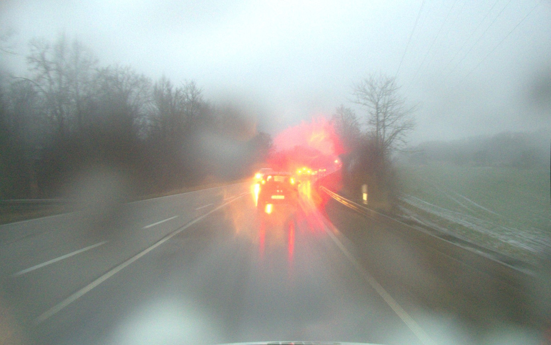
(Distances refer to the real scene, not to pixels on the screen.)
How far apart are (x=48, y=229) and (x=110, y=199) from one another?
9.29m

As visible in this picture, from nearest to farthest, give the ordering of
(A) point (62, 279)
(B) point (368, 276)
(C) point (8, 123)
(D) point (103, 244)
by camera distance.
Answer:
1. (A) point (62, 279)
2. (B) point (368, 276)
3. (D) point (103, 244)
4. (C) point (8, 123)

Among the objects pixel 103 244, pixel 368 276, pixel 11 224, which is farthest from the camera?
pixel 11 224

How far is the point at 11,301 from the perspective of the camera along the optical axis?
5511 mm

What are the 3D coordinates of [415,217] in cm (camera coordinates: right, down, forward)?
(272, 92, 929)

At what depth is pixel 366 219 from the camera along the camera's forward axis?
13311 millimetres

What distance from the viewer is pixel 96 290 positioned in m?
5.98

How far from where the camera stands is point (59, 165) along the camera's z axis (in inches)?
943

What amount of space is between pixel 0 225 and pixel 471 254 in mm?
11752

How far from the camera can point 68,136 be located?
25.3 meters

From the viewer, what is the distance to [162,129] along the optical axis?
4824cm

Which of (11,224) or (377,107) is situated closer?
(11,224)

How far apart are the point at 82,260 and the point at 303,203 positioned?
1034 cm

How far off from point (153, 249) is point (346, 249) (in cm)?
372

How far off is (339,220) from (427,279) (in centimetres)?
738

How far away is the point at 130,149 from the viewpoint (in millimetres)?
32814

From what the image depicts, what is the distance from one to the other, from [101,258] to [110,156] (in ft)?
73.8

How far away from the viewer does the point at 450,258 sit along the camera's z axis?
6.65m

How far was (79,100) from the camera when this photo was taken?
39.5 meters

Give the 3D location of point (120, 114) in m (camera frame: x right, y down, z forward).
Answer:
(-10.85, -3.58, 31.55)

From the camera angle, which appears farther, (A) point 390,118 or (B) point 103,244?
(A) point 390,118

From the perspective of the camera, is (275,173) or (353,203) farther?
(275,173)

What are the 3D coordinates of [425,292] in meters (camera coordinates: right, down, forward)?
(1.92, 1.54, 6.11)
